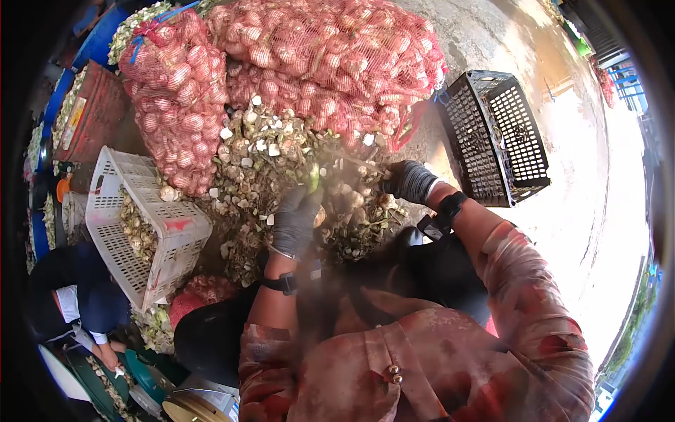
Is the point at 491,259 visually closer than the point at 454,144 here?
Yes

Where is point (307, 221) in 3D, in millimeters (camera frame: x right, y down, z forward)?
(-51, 11, 352)

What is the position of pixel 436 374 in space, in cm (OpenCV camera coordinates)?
(9.5, 15.6, 15.2)

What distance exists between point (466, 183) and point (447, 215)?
46.8cm

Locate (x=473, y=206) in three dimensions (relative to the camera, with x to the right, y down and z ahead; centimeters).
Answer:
(21.7, -1.4, 30.2)

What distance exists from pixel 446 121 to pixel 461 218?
1.747ft

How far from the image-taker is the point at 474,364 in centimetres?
14.4

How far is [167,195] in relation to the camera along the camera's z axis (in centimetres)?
51.8

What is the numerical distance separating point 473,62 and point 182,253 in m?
1.42

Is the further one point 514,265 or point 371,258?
point 371,258

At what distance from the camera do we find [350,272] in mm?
649

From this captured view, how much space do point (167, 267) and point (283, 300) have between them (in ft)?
1.56

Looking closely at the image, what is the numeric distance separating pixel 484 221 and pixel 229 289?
76.0cm

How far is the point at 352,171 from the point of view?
65.7cm

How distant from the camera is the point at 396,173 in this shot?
394 millimetres

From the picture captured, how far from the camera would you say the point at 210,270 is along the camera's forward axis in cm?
68.2

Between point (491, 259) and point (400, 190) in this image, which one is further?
point (400, 190)

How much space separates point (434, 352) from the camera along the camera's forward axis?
0.18 m

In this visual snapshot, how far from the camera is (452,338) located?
0.622ft

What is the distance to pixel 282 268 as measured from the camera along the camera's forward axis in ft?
1.07

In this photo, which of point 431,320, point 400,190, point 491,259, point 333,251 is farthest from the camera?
point 333,251

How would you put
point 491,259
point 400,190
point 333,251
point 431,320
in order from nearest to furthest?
point 431,320 < point 491,259 < point 400,190 < point 333,251

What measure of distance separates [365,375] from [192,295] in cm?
67.9
